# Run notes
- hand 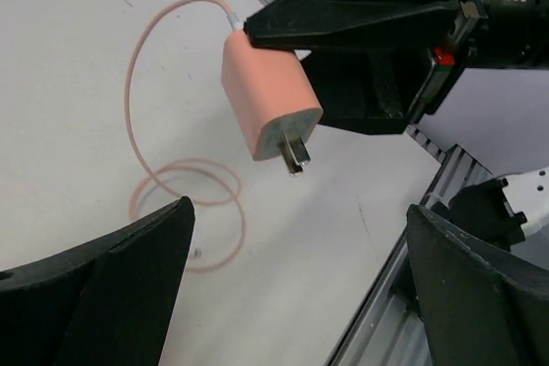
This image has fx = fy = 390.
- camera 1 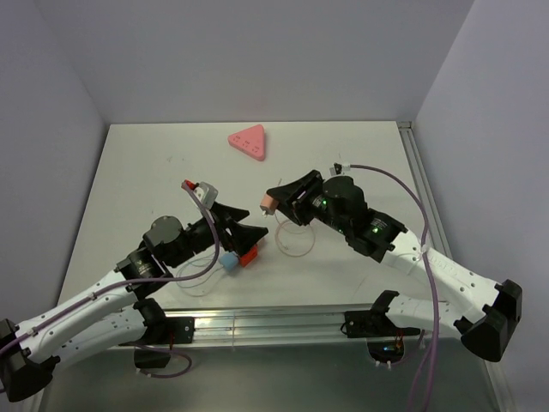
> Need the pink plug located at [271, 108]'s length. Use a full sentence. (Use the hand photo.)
At its longest, the pink plug located at [271, 108] measures roughly 56 millimetres.
